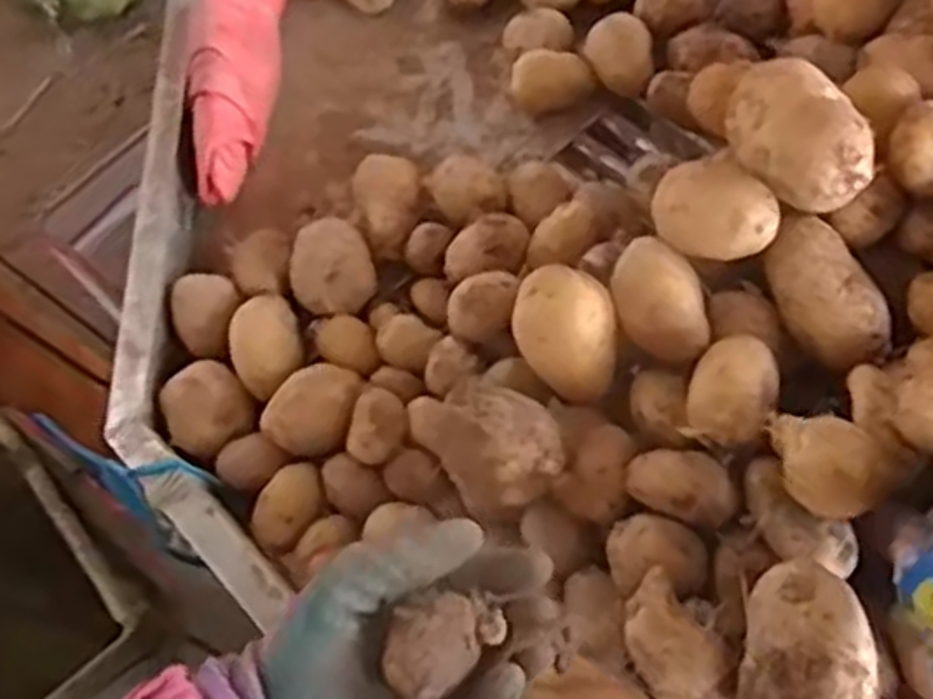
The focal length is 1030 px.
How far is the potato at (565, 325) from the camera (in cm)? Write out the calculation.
Opposite edges: (565, 265), (566, 401)
Actual span ≈ 8.9 cm
Span in pixels = √((566 - 565)² + (401 - 265)²) = 136 px
Distance = focal length × actual span / span in pixels = 1030 × 8.9 / 136 = 67.4 cm
